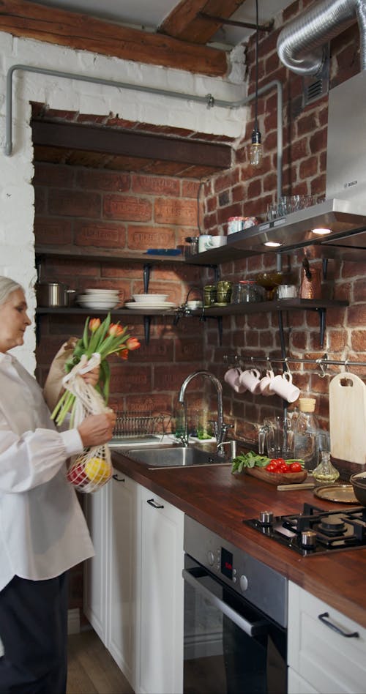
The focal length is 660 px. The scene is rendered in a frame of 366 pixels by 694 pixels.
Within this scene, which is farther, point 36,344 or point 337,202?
point 36,344

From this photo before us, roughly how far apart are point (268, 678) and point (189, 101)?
2.47 meters

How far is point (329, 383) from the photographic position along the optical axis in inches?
98.1

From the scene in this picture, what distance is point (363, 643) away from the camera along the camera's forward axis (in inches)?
50.2

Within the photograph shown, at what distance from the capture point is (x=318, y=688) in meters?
1.41

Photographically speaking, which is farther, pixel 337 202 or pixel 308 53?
pixel 308 53

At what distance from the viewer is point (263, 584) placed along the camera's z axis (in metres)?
1.62

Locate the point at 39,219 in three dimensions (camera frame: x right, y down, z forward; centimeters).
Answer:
(-71, -63, 323)

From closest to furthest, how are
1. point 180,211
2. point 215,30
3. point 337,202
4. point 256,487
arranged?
point 337,202 → point 256,487 → point 215,30 → point 180,211

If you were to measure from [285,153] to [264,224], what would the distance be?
2.52 ft

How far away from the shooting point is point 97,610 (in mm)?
3016

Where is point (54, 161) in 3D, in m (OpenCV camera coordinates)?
(-0.64, -0.92, 3.24)

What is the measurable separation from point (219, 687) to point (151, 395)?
1.79 m

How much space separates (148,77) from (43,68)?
48 cm

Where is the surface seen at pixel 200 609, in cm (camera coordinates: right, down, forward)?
(5, 80, 199)

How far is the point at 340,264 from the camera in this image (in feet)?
8.17

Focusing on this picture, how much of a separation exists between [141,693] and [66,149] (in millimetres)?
2313

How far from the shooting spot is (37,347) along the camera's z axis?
3.24 m

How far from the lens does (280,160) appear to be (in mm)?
2793

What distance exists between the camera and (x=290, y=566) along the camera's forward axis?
4.91 feet

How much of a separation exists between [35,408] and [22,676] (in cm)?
83

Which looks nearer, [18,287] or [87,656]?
[18,287]

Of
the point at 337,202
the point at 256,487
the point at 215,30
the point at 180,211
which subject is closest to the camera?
the point at 337,202
